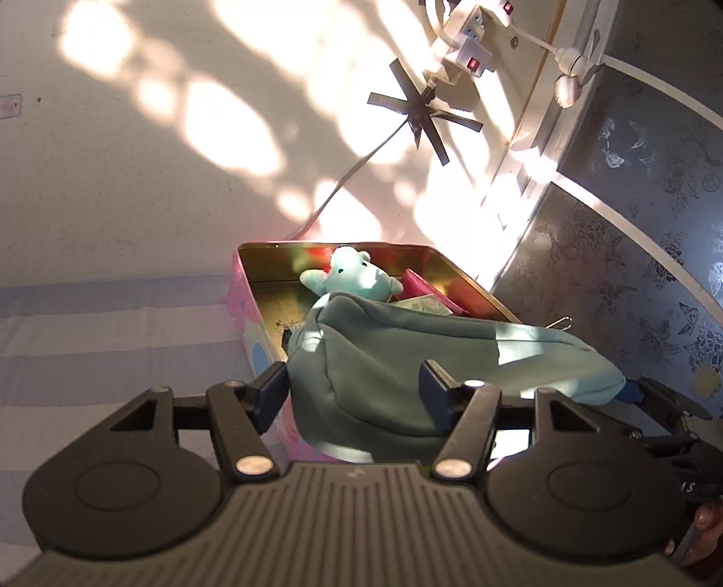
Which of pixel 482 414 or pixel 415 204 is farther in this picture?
pixel 415 204

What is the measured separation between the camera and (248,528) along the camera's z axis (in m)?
0.044

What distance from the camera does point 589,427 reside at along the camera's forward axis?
6.5 centimetres

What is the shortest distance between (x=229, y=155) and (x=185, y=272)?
0.524 feet

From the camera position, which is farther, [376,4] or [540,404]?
[376,4]

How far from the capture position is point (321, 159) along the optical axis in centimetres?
39.9

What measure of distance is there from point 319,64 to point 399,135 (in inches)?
6.23

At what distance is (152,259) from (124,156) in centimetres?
13.5

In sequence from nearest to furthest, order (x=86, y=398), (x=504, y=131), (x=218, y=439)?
(x=218, y=439)
(x=86, y=398)
(x=504, y=131)

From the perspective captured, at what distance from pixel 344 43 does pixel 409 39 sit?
0.094 metres

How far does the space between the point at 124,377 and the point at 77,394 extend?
50 mm

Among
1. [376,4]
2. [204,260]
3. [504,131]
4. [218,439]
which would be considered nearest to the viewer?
[218,439]

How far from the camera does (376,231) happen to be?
20.83 inches

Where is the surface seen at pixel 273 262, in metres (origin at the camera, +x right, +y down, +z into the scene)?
(-0.094, -0.035, 0.390)

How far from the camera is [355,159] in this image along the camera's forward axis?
0.425 metres

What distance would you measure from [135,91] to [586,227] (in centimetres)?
69.4

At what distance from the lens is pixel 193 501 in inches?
1.88

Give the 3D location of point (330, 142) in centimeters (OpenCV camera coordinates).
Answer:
(-2.8, -18.5, 39.0)

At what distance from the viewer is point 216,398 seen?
87 mm

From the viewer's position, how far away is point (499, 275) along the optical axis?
2.216 feet

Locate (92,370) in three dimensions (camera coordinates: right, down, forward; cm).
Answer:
(-23.4, 7.1, 23.1)

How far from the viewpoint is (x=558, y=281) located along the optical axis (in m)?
0.563

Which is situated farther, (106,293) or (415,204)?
(415,204)
